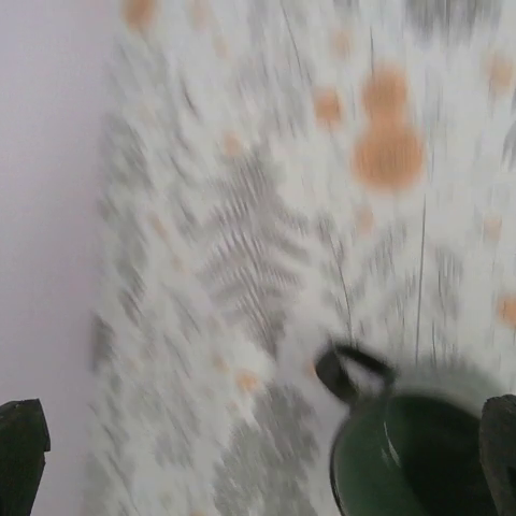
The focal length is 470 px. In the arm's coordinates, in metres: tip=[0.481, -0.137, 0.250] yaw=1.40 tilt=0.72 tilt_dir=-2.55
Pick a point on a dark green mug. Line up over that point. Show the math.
Dark green mug: at (405, 452)
Going straight down, the gripper lands at: (450, 328)
Error right in the picture: about -0.005 m
Error up in the picture: about -0.047 m
Picture right, in the arm's axes = (cos(yaw), sin(yaw)) = (cos(1.40), sin(1.40)) = (0.170, 0.985)
Picture up, in the arm's axes = (-sin(yaw), cos(yaw)) = (-0.985, 0.170)
Move = error right * picture right + error up * picture up = -0.005 * (0.170, 0.985) + (-0.047) * (-0.985, 0.170) = (0.045, -0.013) m
New position = tip + move = (0.481, -0.137) + (0.045, -0.013) = (0.526, -0.150) m
Distance to move = sqrt(0.045^2 + (-0.013)^2) = 0.047 m
Lined up to begin with (within 0.02 m)? 0.047 >= 0.02, so no
